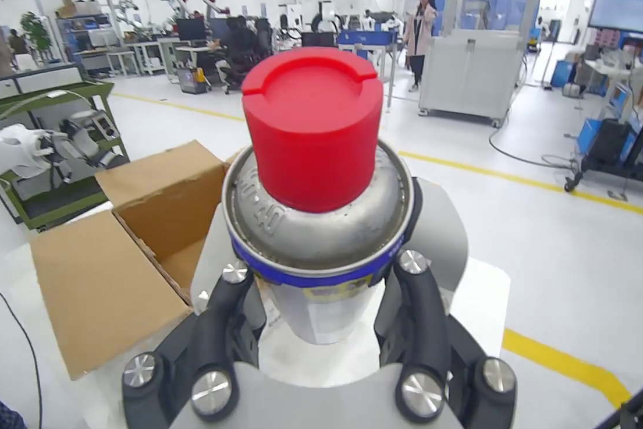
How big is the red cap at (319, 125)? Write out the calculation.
Physical span ≈ 4.5 cm
Edges: (302, 48), (337, 207)
Apparent span = sqrt((337 - 302)^2 + (207 - 48)^2) = 163 px
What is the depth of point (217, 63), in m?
4.336
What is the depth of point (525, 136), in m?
2.838
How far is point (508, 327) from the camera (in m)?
1.103
